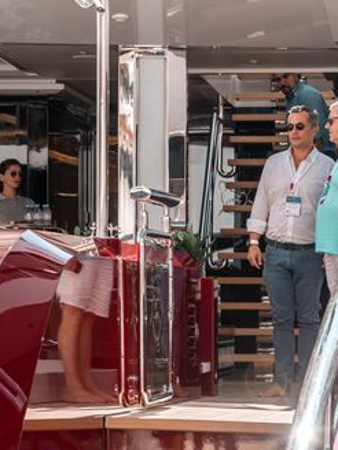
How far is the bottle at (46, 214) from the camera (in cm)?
1447.7
